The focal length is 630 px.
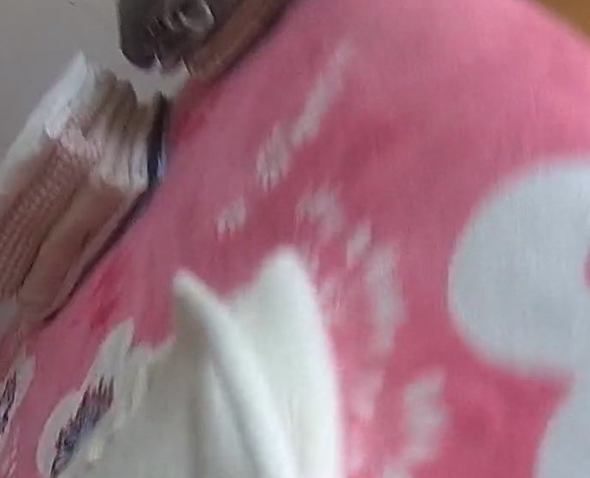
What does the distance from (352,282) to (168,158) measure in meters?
0.499

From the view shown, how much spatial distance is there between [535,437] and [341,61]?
0.350 m

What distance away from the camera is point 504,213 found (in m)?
0.249

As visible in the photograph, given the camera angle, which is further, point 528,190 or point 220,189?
point 220,189

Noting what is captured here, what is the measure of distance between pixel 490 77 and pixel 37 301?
68.9cm

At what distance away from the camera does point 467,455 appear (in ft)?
0.653

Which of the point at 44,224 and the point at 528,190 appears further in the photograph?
the point at 44,224

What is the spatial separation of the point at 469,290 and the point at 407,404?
0.050 metres

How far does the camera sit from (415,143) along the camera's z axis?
0.325 m

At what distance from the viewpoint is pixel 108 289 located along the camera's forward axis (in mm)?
676

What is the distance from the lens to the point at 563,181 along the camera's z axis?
0.776 feet

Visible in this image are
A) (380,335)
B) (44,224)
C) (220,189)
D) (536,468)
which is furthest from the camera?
(44,224)

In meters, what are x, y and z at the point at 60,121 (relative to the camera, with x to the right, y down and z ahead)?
(-0.270, -0.146, 0.702)

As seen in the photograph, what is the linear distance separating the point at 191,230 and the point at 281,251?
0.186m

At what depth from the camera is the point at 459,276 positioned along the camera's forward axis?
249 millimetres

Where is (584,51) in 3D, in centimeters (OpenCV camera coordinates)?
(14.7, -10.7, 30.7)

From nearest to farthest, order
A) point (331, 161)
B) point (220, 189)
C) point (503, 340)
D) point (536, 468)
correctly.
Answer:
point (536, 468), point (503, 340), point (331, 161), point (220, 189)

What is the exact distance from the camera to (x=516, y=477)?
180mm

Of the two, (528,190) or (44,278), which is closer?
(528,190)

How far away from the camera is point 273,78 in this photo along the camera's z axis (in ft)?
1.905

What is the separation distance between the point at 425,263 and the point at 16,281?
0.678 metres

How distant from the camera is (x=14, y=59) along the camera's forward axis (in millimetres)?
1587

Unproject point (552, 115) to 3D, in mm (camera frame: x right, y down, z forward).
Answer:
(110, -59, 264)
